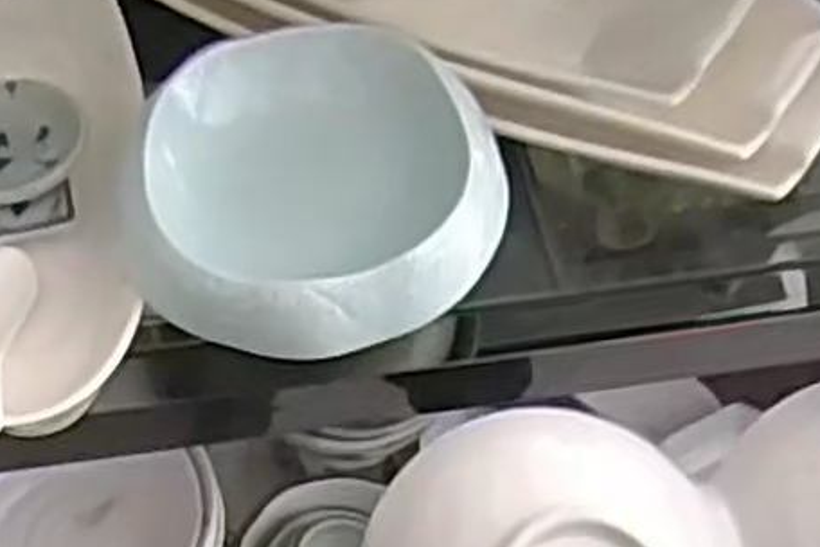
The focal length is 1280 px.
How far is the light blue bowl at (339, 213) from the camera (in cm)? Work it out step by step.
Opposite edges: (122, 191), (509, 191)
Physical size ≈ 18.9 cm
Apparent size = 509 - 122 = 387 px
Distance from the camera = focal length * physical size / apparent size = 1280 * 18.9 / 387 = 62.5 cm
